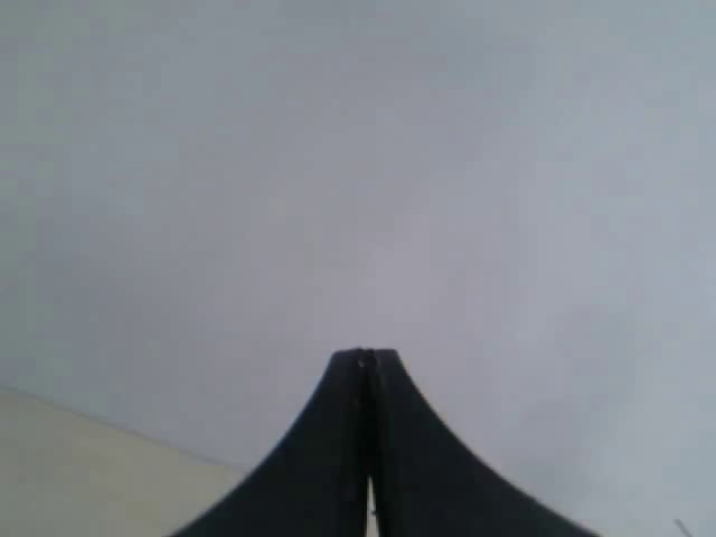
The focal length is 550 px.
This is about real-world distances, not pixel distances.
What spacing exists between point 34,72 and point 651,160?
682 mm

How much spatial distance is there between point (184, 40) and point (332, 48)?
15.8 centimetres

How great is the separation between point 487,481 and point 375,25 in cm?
56.6

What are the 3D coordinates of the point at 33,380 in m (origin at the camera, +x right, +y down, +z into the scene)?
(-0.375, 0.160, 0.646)

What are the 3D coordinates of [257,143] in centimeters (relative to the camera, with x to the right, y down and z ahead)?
(-11.2, -11.4, 62.8)

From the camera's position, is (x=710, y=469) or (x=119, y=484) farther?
(x=710, y=469)

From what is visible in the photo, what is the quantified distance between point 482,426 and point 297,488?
0.677 m

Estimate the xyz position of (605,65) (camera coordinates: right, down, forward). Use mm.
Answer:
(261, -186, 581)

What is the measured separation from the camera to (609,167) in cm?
62.4

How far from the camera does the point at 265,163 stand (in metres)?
0.636

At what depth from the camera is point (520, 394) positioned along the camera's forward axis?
0.691 metres

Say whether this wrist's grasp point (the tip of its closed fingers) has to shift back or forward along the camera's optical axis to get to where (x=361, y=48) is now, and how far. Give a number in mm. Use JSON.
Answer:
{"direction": "forward", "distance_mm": 463}

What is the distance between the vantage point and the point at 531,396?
0.691m

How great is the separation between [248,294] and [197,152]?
175 mm

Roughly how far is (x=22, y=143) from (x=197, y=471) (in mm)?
419

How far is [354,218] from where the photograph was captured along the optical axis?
653 mm

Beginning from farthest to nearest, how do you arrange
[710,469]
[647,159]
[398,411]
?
[710,469] → [647,159] → [398,411]

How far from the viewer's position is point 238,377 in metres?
0.667

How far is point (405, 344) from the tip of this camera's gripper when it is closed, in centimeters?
56.9

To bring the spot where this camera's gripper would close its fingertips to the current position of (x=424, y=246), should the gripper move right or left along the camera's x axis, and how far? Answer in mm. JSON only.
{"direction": "right", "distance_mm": 81}

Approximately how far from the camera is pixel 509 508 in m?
0.062

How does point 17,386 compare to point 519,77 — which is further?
point 17,386

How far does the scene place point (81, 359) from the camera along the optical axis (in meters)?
0.648

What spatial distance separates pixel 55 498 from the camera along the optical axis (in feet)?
1.658

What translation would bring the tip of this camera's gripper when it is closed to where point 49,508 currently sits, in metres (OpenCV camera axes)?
(-0.272, 0.202, 0.370)

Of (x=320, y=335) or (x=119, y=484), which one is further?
(x=320, y=335)

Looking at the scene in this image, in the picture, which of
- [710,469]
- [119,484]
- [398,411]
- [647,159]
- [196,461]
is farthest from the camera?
[710,469]
